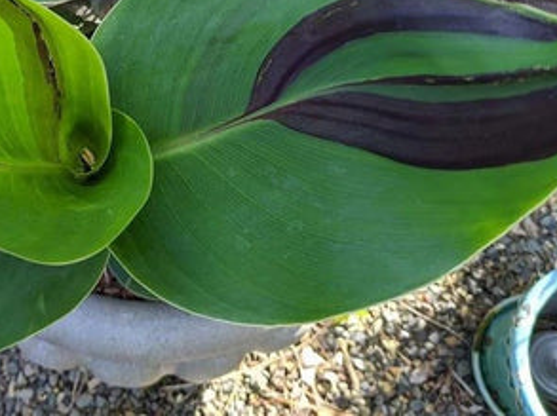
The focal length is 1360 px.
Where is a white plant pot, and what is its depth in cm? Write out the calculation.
Pixel: (149, 340)
Endpoints: (19, 344), (293, 340)
Span in pixels = sqrt((293 - 19)^2 + (344 - 340)^2) = 274 px
Physical span ≈ 28.8 cm
Distance from the camera = focal length * physical span / span in pixels = 1360 * 28.8 / 274 = 142.9 cm
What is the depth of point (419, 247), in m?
1.060
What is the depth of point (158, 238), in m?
1.162
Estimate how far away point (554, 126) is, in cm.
100.9
